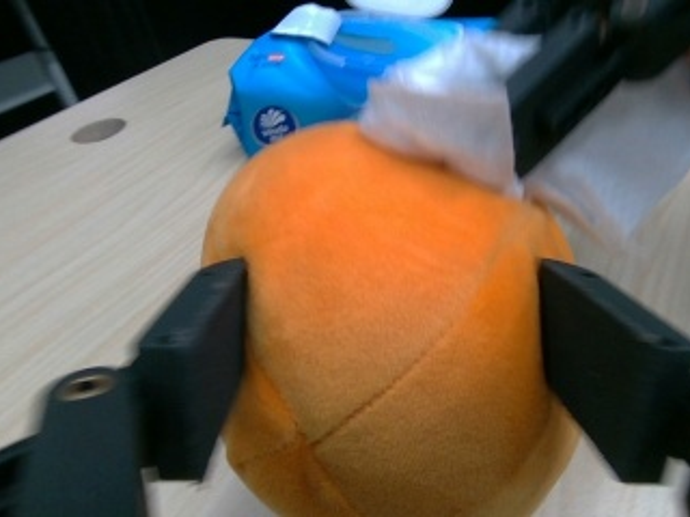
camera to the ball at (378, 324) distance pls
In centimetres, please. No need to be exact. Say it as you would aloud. Nine centimetres.
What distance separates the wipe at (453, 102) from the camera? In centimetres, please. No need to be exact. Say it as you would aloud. Ten centimetres.
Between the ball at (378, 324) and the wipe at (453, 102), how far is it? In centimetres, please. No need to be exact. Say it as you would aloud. Five centimetres.
